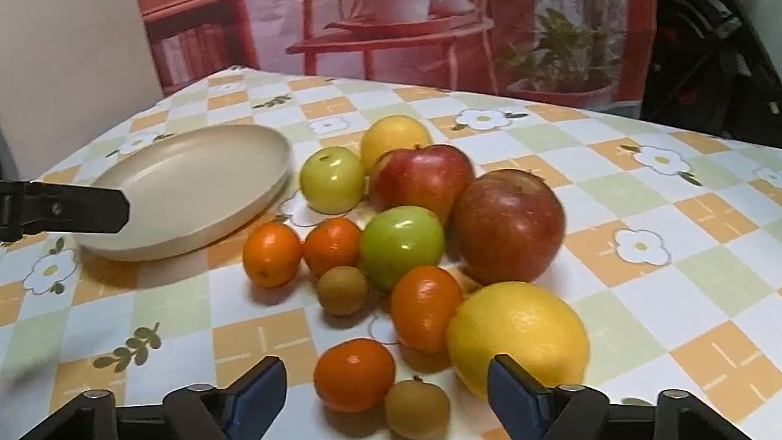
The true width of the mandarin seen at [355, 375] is four centimetres.
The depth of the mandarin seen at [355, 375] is nineteen centimetres.
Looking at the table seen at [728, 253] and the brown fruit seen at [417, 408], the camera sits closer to the brown fruit.
